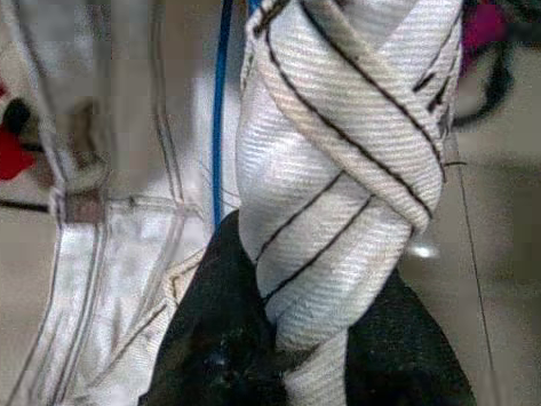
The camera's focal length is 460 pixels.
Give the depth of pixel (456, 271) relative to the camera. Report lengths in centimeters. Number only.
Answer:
88.7
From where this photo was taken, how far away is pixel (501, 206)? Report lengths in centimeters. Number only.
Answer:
94.3
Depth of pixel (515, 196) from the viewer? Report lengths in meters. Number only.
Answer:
0.952
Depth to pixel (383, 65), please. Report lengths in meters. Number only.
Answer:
0.056
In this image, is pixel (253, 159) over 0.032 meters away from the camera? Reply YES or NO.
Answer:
YES
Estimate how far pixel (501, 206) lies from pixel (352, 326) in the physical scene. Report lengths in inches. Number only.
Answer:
39.1
